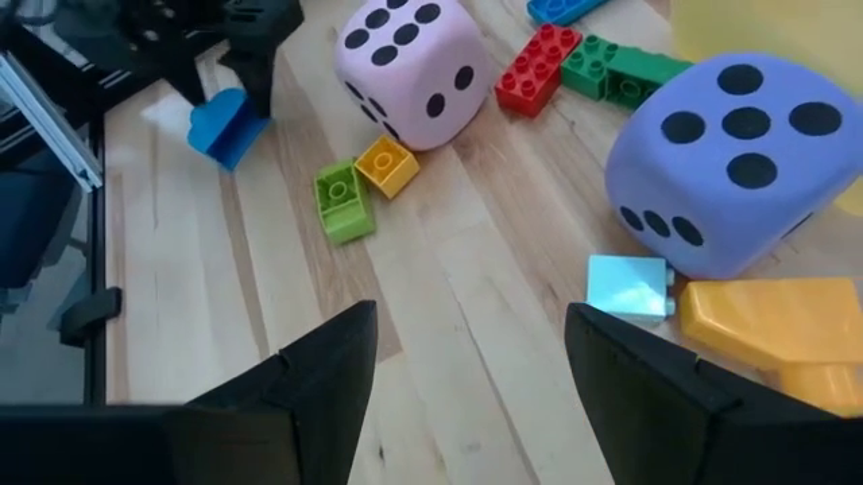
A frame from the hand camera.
**For the blue block at (225, 128) to be deleted by the crop, which half of the frame should be trimmed off, right or left?**
left

**Which of the pink die at (411, 58) or the purple die at (735, 156) would come nearer the other if slid leftward in the camera's view?**
the purple die

**With depth measured from the camera, does `depth(the yellow block at (387, 166)) < depth(the purple die at (735, 156))` hold?**
no

**If the box drawn around the purple die at (735, 156) is expanded until it covers the yellow block at (387, 166) too, which vertical edge of the box stays where it was, the right or left one?**
right

**In a top-to-bottom list of what's in the photo, would the yellow block at (387, 166) be placed ahead of the pink die at (411, 58)?**
no

**Panning which way, left or right, would be a mistake if you want the blue block at (225, 128) centred in the shot?**
right

